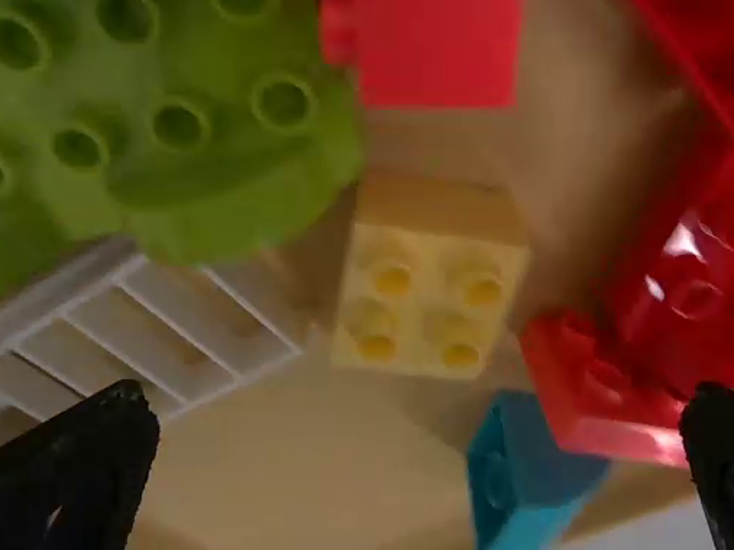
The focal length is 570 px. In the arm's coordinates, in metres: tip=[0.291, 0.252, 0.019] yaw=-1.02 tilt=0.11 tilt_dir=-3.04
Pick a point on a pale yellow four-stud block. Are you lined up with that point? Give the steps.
Pale yellow four-stud block: pixel (432, 274)
Spot straight below the gripper: (418, 337)
Gap right in the picture ≈ 0.002 m
Gap up in the picture ≈ 0.015 m
Picture right, in the arm's axes = (cos(yaw), sin(yaw)) = (cos(-1.02), sin(-1.02)) = (0.523, -0.852)
Picture up, in the arm's axes = (-sin(yaw), cos(yaw)) = (0.852, 0.523)
Move = gap right · picture right + gap up · picture up = 0.002 · (0.523, -0.852) + 0.015 · (0.852, 0.523) = (0.014, 0.006) m
Target = tip + move = (0.291, 0.252) + (0.014, 0.006) = (0.305, 0.258) m
Distance to move = √(0.014² + 0.006²) = 0.015 m
Lined up (within 0.02 m)? 0.015 < 0.02, so yes
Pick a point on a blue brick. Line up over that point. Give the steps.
Blue brick: pixel (521, 487)
Spot straight below the gripper: (418, 337)
Gap right in the picture ≈ 0.024 m
Gap up in the picture ≈ -0.047 m
Picture right, in the arm's axes = (cos(yaw), sin(yaw)) = (cos(-1.02), sin(-1.02)) = (0.523, -0.852)
Picture up, in the arm's axes = (-sin(yaw), cos(yaw)) = (0.852, 0.523)
Move = gap right · picture right + gap up · picture up = 0.024 · (0.523, -0.852) + (-0.047) · (0.852, 0.523) = (-0.027, -0.045) m
Target = tip + move = (0.291, 0.252) + (-0.027, -0.045) = (0.264, 0.207) m
Distance to move = √((-0.027)² + (-0.045)²) = 0.052 m
Lined up before moving (within 0.02 m)? 0.052 ≥ 0.02, so no
